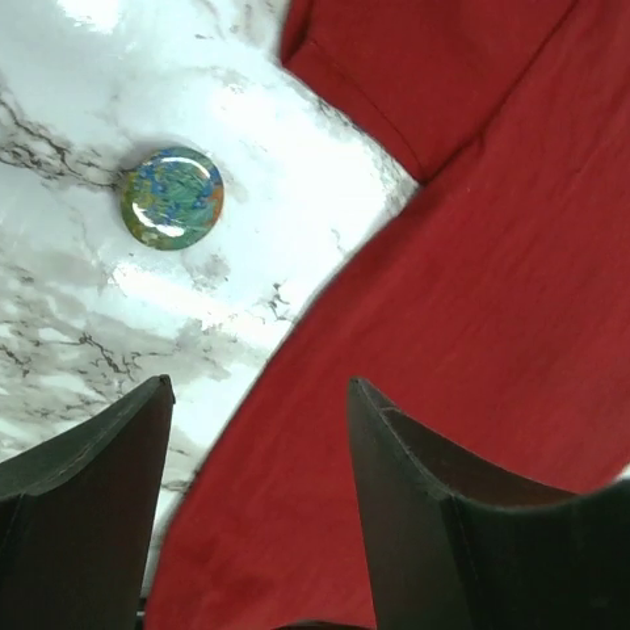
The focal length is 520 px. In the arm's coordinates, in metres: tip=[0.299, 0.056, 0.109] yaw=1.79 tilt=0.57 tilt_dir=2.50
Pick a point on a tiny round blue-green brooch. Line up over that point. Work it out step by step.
Tiny round blue-green brooch: pixel (172, 197)
Spot straight below the gripper: (167, 266)
Error right in the image: about 0.003 m
Error up in the image: about 0.032 m
Image right, in the arm's axes = (cos(yaw), sin(yaw)) = (cos(1.79), sin(1.79)) = (-0.217, 0.976)
Image up, in the arm's axes = (-sin(yaw), cos(yaw)) = (-0.976, -0.217)
Move = error right * image right + error up * image up = 0.003 * (-0.217, 0.976) + 0.032 * (-0.976, -0.217) = (-0.032, -0.004) m
Goal = tip + move = (0.299, 0.056) + (-0.032, -0.004) = (0.267, 0.052) m
Distance to move = sqrt((-0.032)^2 + (-0.004)^2) = 0.032 m
Already lined up (within 0.02 m)? 0.032 >= 0.02, so no
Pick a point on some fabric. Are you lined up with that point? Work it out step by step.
Fabric: pixel (519, 309)
Spot straight below the gripper: (167, 266)
Error right in the image: about 0.228 m
Error up in the image: about -0.070 m
Image right, in the arm's axes = (cos(yaw), sin(yaw)) = (cos(1.79), sin(1.79)) = (-0.217, 0.976)
Image up, in the arm's axes = (-sin(yaw), cos(yaw)) = (-0.976, -0.217)
Move = error right * image right + error up * image up = 0.228 * (-0.217, 0.976) + (-0.070) * (-0.976, -0.217) = (0.019, 0.238) m
Goal = tip + move = (0.299, 0.056) + (0.019, 0.238) = (0.318, 0.294) m
Distance to move = sqrt(0.019^2 + 0.238^2) = 0.239 m
Lined up (within 0.02 m)? 0.239 >= 0.02, so no
